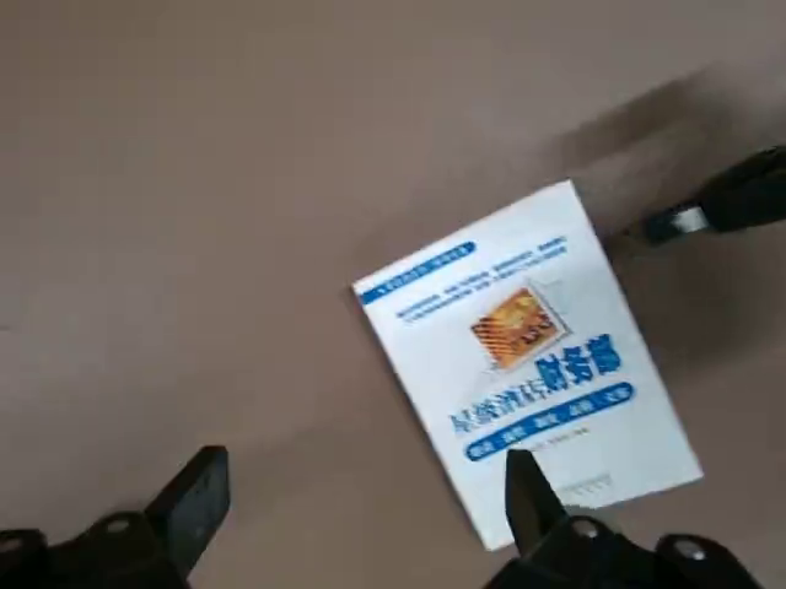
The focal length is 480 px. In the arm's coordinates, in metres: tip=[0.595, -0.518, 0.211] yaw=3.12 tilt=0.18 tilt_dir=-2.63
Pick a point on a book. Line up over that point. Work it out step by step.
Book: pixel (506, 328)
Going straight down, the gripper lands at: (345, 358)
Offset right in the picture ≈ 0.114 m
Offset up in the picture ≈ 0.024 m
Picture right, in the arm's axes = (cos(yaw), sin(yaw)) = (cos(3.12), sin(3.12)) = (-1.000, 0.022)
Picture up, in the arm's axes = (-sin(yaw), cos(yaw)) = (-0.022, -1.000)
Move = offset right × picture right + offset up × picture up = 0.114 × (-1.000, 0.022) + 0.024 × (-0.022, -1.000) = (-0.115, -0.021) m
New position = tip + move = (0.595, -0.518) + (-0.115, -0.021) = (0.480, -0.539) m
Distance to move = √((-0.115)² + (-0.021)²) = 0.117 m
Lined up before the move (within 0.02 m)? 0.117 ≥ 0.02, so no
